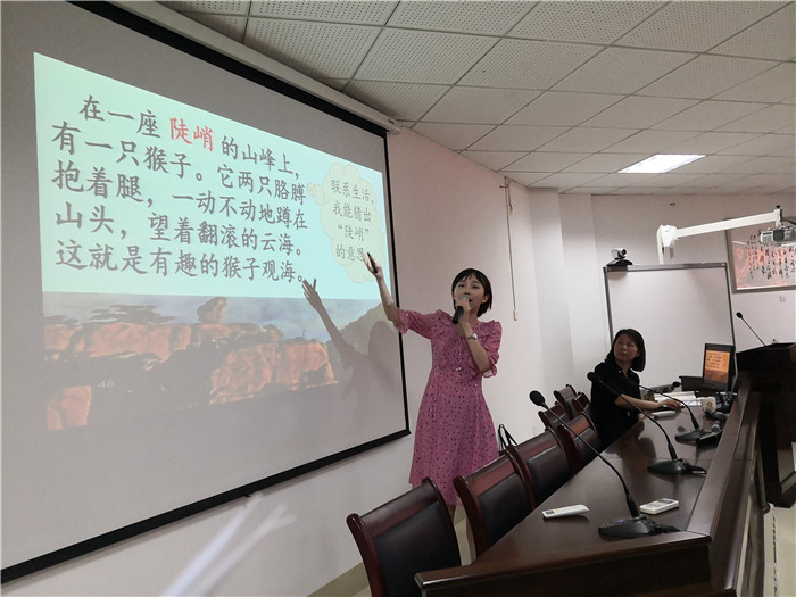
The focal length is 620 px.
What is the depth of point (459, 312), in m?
2.780
